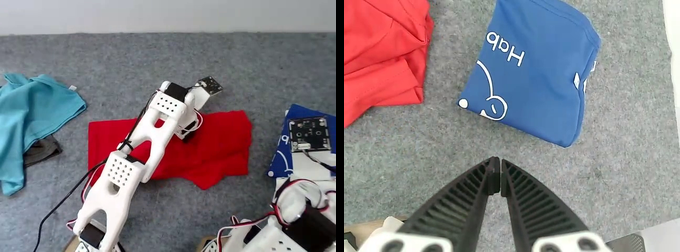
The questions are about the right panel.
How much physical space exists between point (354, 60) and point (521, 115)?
0.170 m

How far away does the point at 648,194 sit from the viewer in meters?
0.393

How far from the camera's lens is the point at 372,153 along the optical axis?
241 millimetres

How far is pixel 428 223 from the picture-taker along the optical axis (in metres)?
0.082

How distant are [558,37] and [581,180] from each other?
7.78 inches

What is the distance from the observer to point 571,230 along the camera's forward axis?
8.3 centimetres

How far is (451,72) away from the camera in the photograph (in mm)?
278

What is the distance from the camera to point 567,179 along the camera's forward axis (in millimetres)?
333

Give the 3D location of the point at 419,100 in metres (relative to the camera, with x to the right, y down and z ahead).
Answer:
(-0.105, -0.028, 0.254)

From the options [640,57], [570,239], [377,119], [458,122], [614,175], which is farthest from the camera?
[640,57]

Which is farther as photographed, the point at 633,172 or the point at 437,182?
the point at 633,172

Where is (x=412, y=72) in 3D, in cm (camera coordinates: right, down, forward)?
(-11.1, -5.7, 25.1)

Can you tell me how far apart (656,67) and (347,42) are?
0.455 m

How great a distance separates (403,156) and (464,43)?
0.481 feet

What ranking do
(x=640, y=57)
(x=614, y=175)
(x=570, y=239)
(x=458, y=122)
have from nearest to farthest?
1. (x=570, y=239)
2. (x=458, y=122)
3. (x=614, y=175)
4. (x=640, y=57)

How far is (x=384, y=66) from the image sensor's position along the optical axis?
0.774ft

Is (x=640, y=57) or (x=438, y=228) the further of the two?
(x=640, y=57)

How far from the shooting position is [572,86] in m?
0.288

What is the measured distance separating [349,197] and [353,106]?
88 mm

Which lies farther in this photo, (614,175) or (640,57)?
(640,57)

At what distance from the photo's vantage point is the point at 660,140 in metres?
0.416

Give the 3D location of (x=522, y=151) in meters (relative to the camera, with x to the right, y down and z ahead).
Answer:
(0.007, 0.033, 0.308)

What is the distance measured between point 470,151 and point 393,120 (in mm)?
88
